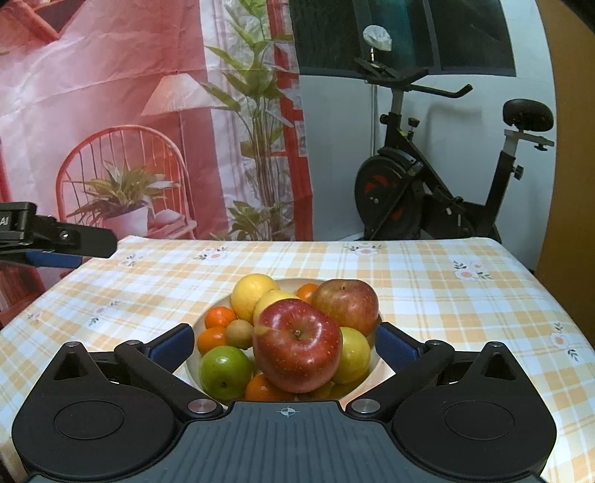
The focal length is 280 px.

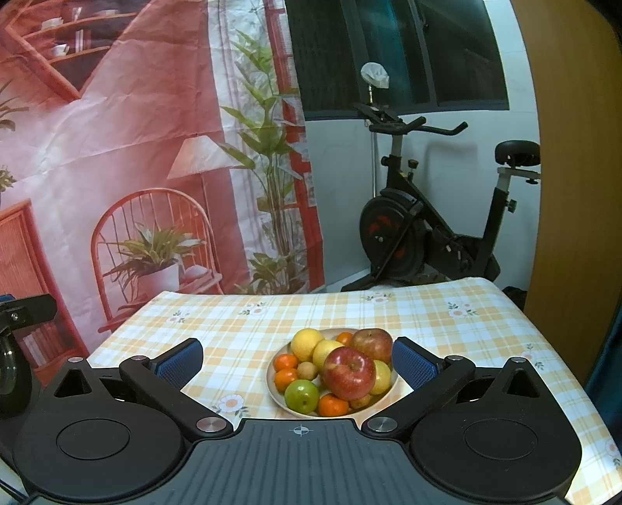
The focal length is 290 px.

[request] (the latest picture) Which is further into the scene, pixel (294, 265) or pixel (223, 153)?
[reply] pixel (294, 265)
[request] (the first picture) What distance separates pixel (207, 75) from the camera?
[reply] 69.5 centimeters
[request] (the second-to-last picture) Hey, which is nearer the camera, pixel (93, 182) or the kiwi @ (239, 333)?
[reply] the kiwi @ (239, 333)
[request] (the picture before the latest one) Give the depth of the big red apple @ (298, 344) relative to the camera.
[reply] 16.9 centimeters
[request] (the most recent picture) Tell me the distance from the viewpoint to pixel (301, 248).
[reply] 120.3 centimeters
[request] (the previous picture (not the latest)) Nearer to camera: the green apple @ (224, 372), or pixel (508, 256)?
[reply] the green apple @ (224, 372)
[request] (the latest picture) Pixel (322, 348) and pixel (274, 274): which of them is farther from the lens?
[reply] pixel (274, 274)
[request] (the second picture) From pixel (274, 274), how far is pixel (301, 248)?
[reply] 16.3 centimeters
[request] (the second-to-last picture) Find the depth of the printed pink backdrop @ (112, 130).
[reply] 58.3 centimeters
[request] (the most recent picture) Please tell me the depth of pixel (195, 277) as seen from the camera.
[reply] 91.6 centimeters
